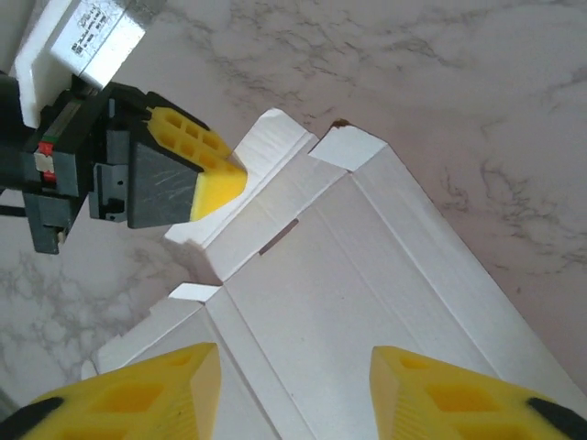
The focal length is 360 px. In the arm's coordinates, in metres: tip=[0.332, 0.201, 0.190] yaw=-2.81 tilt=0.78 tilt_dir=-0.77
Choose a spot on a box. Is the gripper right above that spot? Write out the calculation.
Box: pixel (333, 261)
Going straight down, the gripper lands at: (391, 334)
Gap right in the image: about -0.029 m
Gap up in the image: about 0.043 m
Image right, in the arm's axes = (cos(yaw), sin(yaw)) = (cos(-2.81), sin(-2.81)) = (-0.946, -0.326)
Image up, in the arm's axes = (-sin(yaw), cos(yaw)) = (0.326, -0.946)
Move = gap right * image right + gap up * image up = -0.029 * (-0.946, -0.326) + 0.043 * (0.326, -0.946) = (0.041, -0.031) m
Target = tip + move = (0.332, 0.201) + (0.041, -0.031) = (0.373, 0.170) m
Length of the move = sqrt(0.041^2 + (-0.031)^2) = 0.051 m
Lined up (within 0.02 m)? 0.051 >= 0.02, so no
